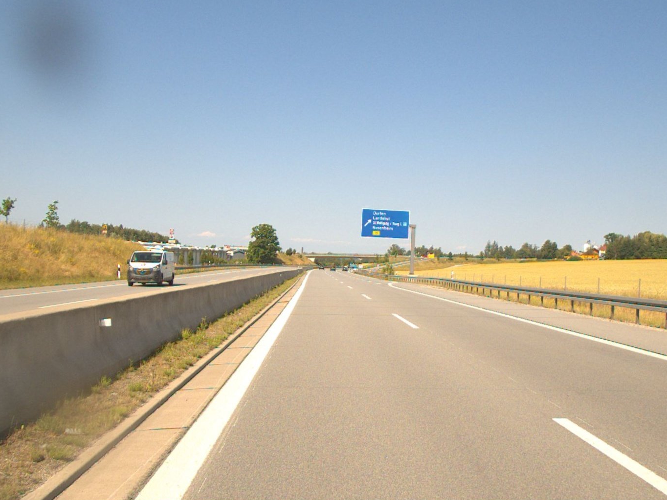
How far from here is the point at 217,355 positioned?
1363cm

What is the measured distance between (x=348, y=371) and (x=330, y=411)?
3193 mm

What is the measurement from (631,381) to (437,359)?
11.0ft

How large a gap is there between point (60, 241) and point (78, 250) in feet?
6.67

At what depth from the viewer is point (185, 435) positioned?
279 inches

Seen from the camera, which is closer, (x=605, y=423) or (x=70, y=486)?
(x=70, y=486)

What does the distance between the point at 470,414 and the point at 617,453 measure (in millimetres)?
1893

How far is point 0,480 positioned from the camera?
209 inches

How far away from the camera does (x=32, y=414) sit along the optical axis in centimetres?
726

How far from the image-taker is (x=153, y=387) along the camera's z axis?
9.46 m

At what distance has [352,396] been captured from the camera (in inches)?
366

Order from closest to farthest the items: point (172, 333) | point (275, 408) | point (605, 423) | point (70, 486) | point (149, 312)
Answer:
point (70, 486) < point (605, 423) < point (275, 408) < point (149, 312) < point (172, 333)

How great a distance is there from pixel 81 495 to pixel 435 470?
2.55 m

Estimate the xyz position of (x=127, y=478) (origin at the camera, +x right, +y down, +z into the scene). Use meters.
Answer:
(-1.51, 1.60, 5.78)

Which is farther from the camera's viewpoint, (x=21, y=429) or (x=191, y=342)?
(x=191, y=342)

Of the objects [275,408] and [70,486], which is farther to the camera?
[275,408]

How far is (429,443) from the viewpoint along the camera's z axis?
689 centimetres

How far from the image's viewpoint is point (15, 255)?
172 ft

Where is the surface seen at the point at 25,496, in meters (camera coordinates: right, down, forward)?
(-2.02, 1.54, 5.16)

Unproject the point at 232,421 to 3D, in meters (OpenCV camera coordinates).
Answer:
(-1.00, 1.62, 7.81)

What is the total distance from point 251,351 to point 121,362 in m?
4.02

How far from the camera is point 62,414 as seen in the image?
7.52 meters

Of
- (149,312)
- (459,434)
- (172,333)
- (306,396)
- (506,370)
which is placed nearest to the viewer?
(459,434)
